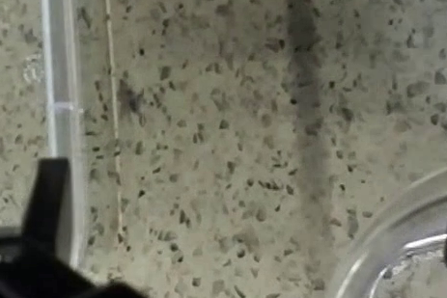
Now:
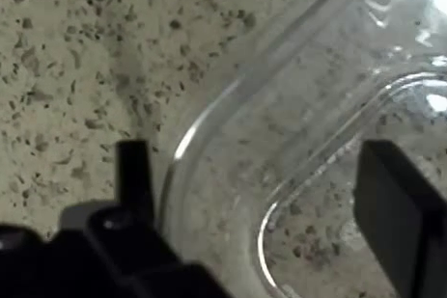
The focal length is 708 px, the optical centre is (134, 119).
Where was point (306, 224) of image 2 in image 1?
out of view
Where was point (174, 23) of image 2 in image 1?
out of view
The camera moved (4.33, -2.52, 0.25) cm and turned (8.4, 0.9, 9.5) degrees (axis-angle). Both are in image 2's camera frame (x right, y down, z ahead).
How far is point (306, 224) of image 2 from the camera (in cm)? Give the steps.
Same point in image 1: out of view, so can't triangulate
Depth ≈ 23.1 cm
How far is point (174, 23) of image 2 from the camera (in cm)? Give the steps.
Same point in image 1: out of view, so can't triangulate
Depth ≈ 25.5 cm
